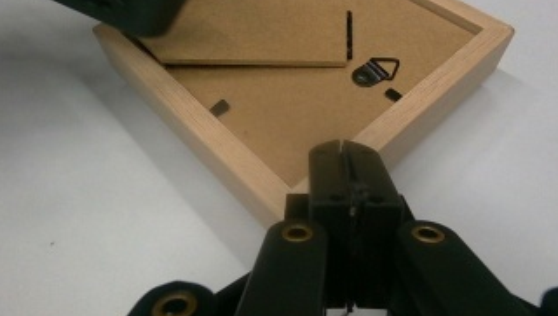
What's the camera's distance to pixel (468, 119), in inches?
6.1 in.

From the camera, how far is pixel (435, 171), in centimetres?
14.3 cm.

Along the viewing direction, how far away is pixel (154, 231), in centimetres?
13.8 cm.

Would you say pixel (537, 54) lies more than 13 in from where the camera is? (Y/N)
N.

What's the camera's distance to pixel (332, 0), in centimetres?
16.3 cm.

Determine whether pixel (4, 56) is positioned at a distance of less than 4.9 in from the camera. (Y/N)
N.

